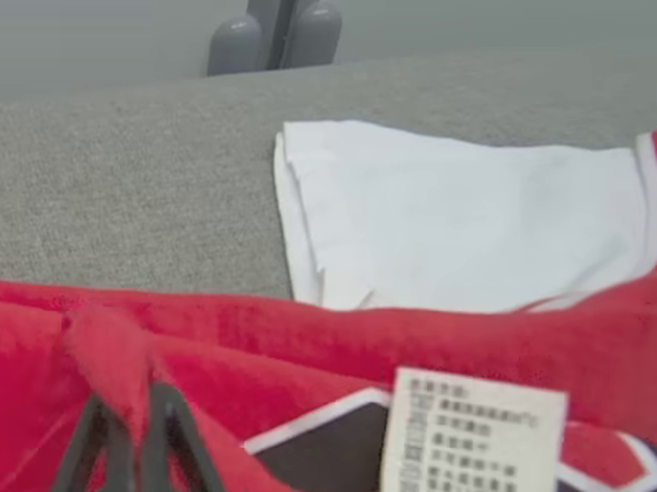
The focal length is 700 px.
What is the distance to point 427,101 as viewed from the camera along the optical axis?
0.920ft

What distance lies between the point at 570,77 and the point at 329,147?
133 millimetres

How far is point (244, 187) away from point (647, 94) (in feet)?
0.614

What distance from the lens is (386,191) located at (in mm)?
224

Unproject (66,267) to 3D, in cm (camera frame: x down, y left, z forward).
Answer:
(0.5, 6.6, 17.1)

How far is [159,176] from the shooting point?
21.1cm

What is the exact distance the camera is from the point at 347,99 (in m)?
0.271

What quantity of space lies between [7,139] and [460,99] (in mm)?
165

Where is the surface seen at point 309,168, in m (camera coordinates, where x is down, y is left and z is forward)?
(-0.023, 0.007, 0.226)

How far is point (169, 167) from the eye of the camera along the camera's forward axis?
8.51 inches

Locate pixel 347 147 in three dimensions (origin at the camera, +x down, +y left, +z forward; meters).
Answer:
(-0.030, -0.005, 0.239)

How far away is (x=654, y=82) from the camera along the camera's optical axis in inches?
13.27

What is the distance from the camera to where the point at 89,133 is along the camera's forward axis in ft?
0.735

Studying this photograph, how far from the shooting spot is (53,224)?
7.25 inches

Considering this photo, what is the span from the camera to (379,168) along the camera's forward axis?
9.17 inches
